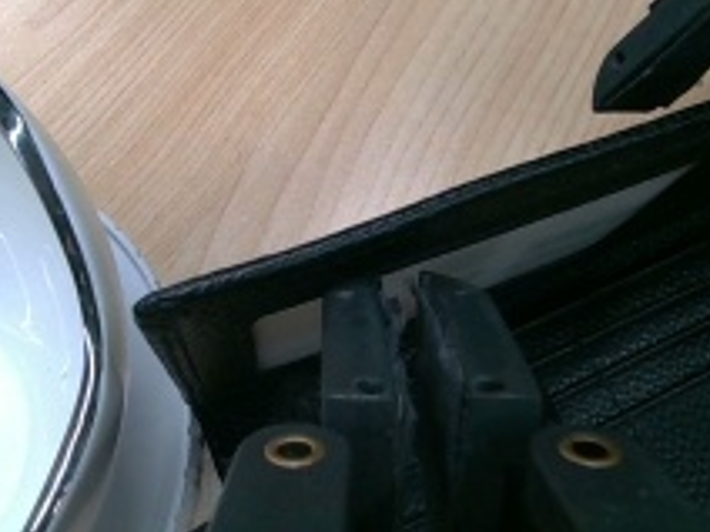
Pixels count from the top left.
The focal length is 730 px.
Need depth of the spot at (704, 496) from the camera. In centimetres, please. A rough figure will do. I'd estimate 17 centimetres.
Next, the distance between the spot at (658, 326) and the spot at (58, 118). In centimetres, please. A rough figure will do. About 18 centimetres.
Work out how far the spot at (497, 480) is from the camera's viewpoint. In centimetres, please. A rough figure will do. Around 8 centimetres.
In this image, is the spot at (169, 105) over 40 centimetres away from the camera? Reply YES or NO. NO
Need the closer of the spot at (346, 249) and the spot at (58, 118) to the camera. the spot at (346, 249)
In terms of distance from the camera, by what margin does the spot at (658, 326) exceed the spot at (336, 279) in centimetres? A rough figure will do. 9 centimetres, approximately.
